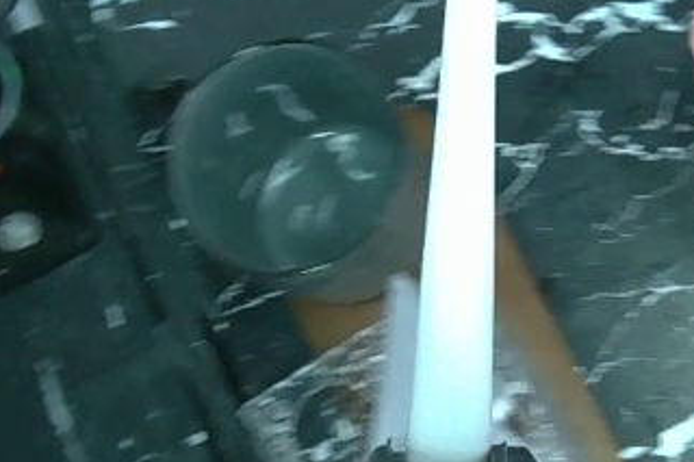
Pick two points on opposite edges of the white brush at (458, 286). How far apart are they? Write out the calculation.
Real span ≈ 1.1 cm
Opposite edges: (422, 286), (493, 287)
Apparent span = √((493 − 422)² + (287 − 286)²) = 71 px
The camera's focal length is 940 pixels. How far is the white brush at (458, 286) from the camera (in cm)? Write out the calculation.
Distance from the camera = focal length × real span ÷ apparent span = 940 × 1.1 ÷ 71 = 14.6 cm
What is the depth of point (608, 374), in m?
0.43
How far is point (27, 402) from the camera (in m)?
0.47
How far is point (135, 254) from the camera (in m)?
0.48
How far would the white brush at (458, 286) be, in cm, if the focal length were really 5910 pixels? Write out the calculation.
Distance from the camera = focal length × real span ÷ apparent span = 5910 × 1.1 ÷ 71 = 91.6 cm
